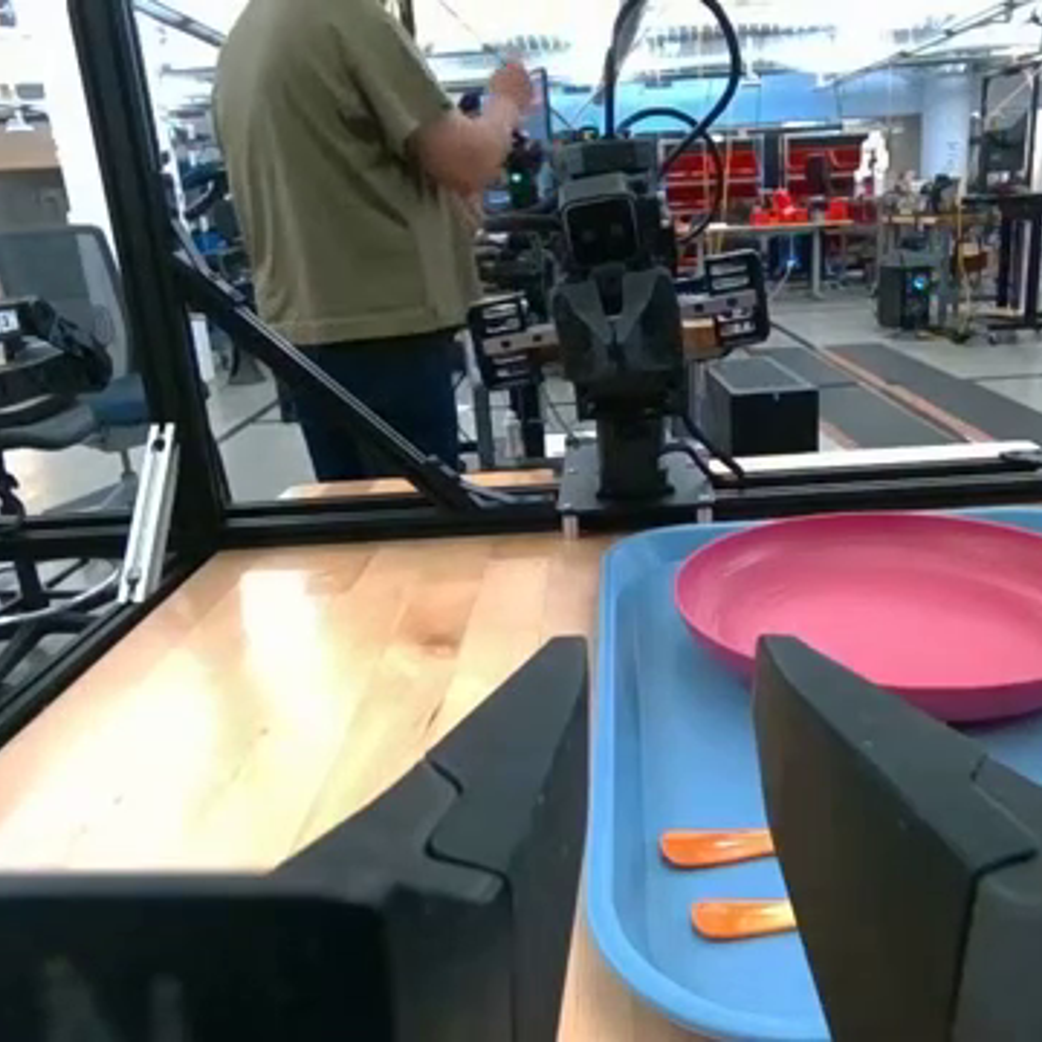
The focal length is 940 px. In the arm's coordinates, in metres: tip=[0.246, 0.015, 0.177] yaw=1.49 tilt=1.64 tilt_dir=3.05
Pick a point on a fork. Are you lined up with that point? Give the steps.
Fork: at (699, 849)
Going straight down, the gripper lands: below the image
Offset right in the image ≈ 0.015 m
Offset up in the image ≈ 0.211 m
Image right, in the arm's axes = (cos(yaw), sin(yaw)) = (cos(1.49), sin(1.49)) = (0.081, 0.997)
Image up, in the arm's axes = (-sin(yaw), cos(yaw)) = (-0.997, 0.081)
Move = offset right × image right + offset up × image up = 0.015 × (0.081, 0.997) + 0.211 × (-0.997, 0.081) = (-0.209, 0.032) m
Goal = tip + move = (0.246, 0.015) + (-0.209, 0.032) = (0.037, 0.047) m
Length of the move = √((-0.209)² + 0.032²) = 0.211 m
Lined up (within 0.02 m)? 0.211 ≥ 0.02, so no
